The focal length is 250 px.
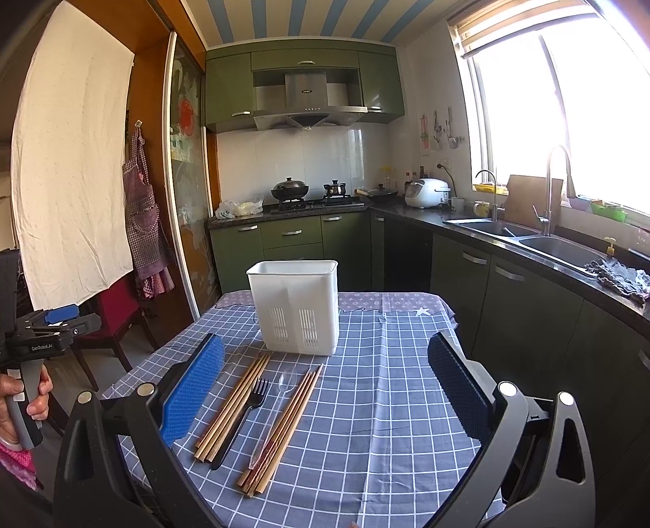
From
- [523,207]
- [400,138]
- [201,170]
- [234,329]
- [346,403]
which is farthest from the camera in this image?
[400,138]

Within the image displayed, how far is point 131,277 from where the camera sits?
1.251 metres

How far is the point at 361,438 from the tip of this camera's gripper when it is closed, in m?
0.222

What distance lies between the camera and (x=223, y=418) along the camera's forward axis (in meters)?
0.287

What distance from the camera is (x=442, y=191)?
1582 millimetres

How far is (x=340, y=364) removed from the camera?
401mm

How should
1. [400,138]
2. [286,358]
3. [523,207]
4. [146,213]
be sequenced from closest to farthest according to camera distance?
[286,358] → [523,207] → [146,213] → [400,138]

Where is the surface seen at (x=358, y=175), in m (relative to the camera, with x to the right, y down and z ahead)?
(0.353, -0.935, 2.389)

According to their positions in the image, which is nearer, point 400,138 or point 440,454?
point 440,454

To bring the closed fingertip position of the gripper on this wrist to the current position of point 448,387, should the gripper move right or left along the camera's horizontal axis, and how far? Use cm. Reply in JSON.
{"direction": "right", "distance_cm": 5.0}

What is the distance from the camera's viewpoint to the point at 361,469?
0.213 metres

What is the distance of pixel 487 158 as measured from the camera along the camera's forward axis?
4.366 feet

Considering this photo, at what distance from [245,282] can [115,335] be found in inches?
45.30

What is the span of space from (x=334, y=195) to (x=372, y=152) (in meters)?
0.708

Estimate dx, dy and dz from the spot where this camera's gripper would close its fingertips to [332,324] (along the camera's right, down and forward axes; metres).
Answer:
(0.014, 0.056, 0.272)

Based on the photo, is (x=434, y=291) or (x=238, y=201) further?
(x=238, y=201)

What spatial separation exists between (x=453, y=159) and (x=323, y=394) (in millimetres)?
1844

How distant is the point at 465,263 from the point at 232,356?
906mm

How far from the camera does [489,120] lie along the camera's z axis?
3.917 feet

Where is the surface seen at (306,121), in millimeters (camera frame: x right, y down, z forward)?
(-140, -1276, 1908)

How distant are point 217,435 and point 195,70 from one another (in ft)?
7.460

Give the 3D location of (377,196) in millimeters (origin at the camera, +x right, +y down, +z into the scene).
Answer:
(470, -615, 2066)

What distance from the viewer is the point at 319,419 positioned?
29.3 cm

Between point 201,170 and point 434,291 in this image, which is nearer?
point 434,291

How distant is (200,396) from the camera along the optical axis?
84 mm

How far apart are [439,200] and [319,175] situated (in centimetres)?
120.3

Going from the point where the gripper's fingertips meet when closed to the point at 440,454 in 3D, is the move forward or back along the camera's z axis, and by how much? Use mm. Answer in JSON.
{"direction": "forward", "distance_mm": 82}
